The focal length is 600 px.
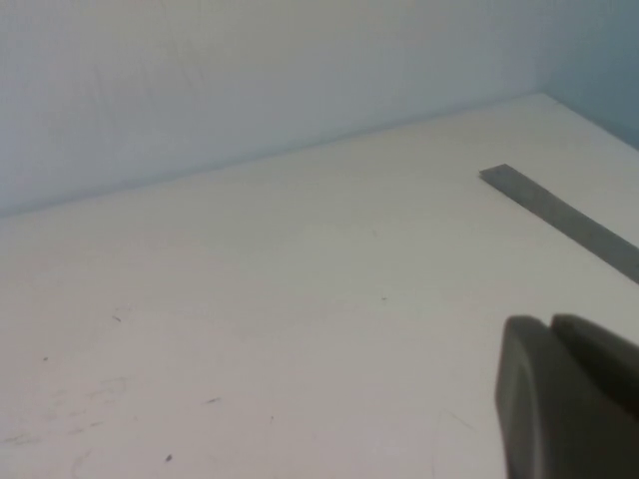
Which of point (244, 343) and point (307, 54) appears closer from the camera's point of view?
point (244, 343)

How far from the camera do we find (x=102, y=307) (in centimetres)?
55.3

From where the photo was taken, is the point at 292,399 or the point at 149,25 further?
the point at 149,25

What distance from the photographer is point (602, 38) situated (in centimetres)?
78.0

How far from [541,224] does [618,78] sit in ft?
1.355

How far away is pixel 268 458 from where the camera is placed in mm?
357

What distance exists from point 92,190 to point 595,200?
0.549 m

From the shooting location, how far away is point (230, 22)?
651 millimetres

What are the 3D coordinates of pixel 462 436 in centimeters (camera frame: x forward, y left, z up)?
(34.2, -8.2, -10.4)

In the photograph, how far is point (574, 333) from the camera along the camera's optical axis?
0.350 ft

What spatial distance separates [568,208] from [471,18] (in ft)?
0.984

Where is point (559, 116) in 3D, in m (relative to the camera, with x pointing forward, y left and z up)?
(0.738, -0.292, 0.165)

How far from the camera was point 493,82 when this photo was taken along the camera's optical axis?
782 mm

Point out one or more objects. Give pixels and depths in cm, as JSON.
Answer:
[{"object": "grey strip", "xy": [560, 220], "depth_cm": 52.7}]

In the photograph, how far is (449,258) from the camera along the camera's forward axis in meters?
0.509

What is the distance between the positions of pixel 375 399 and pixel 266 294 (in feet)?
0.550

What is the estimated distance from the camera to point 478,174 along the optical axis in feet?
2.106

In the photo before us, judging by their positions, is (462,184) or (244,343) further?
(462,184)
